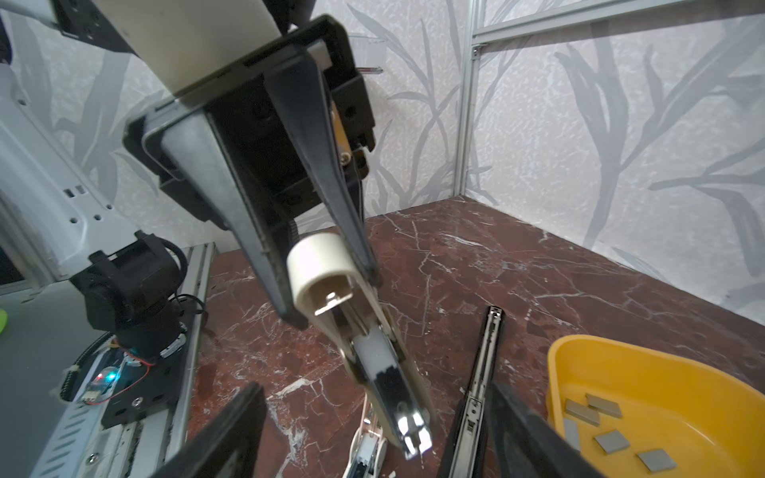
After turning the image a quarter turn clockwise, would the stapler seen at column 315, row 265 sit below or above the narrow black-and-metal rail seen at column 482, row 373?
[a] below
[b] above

b

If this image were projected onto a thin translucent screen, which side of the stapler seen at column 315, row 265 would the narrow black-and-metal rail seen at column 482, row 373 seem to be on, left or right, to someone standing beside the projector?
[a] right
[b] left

a

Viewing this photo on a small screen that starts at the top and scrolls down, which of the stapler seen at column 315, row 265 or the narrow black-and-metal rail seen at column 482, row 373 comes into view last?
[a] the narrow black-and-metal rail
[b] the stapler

a

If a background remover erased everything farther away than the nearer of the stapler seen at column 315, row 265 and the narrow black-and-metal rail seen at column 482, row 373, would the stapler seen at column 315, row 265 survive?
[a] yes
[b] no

a

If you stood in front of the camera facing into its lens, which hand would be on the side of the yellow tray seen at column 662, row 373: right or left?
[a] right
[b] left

b

